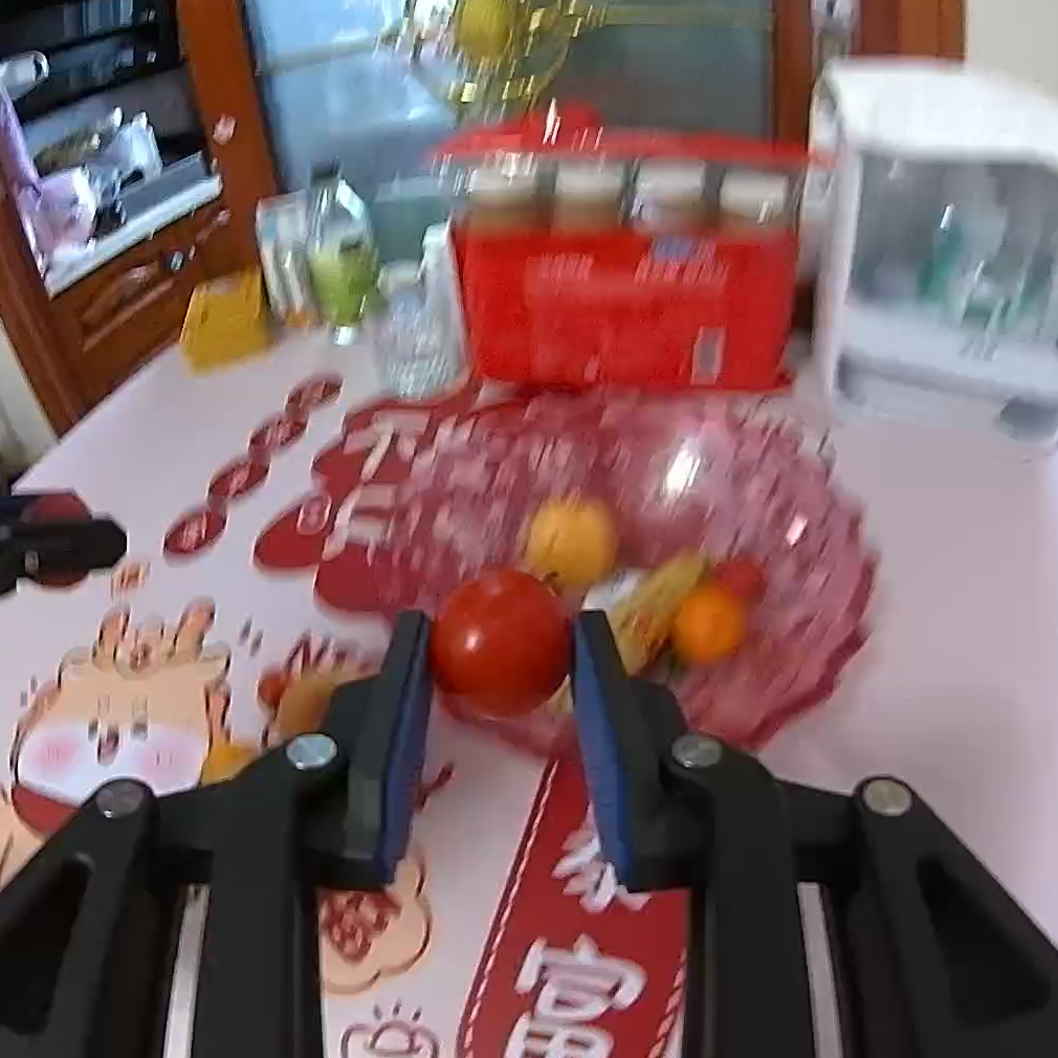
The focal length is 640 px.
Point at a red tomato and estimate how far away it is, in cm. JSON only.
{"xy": [500, 632], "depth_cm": 11.0}
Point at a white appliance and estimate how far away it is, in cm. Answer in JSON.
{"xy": [971, 202], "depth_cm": 35.3}
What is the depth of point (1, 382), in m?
1.271
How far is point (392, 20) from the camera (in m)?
0.582
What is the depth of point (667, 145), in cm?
44.9
